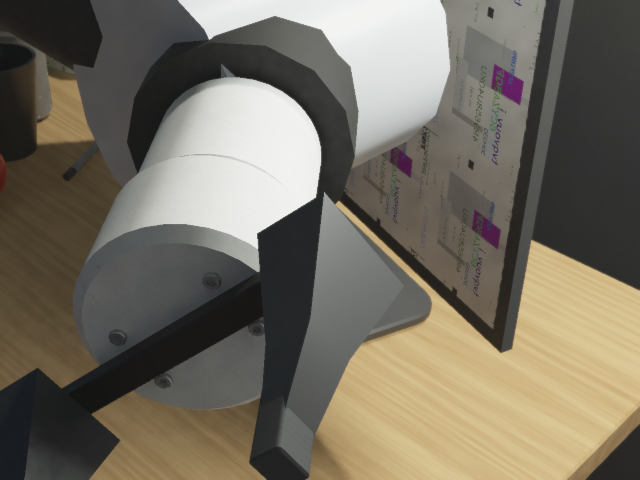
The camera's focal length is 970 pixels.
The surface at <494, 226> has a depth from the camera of 51.4 centimeters.
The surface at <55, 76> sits 111.6 centimeters from the camera.
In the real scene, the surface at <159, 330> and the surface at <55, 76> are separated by 91.7 centimeters, point to point.
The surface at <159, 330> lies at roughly 26.2 centimeters from the camera.
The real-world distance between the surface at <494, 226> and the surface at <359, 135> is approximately 15.2 centimeters.
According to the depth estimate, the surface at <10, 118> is 91.9 centimeters from the camera.
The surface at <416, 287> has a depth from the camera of 77.6 centimeters.
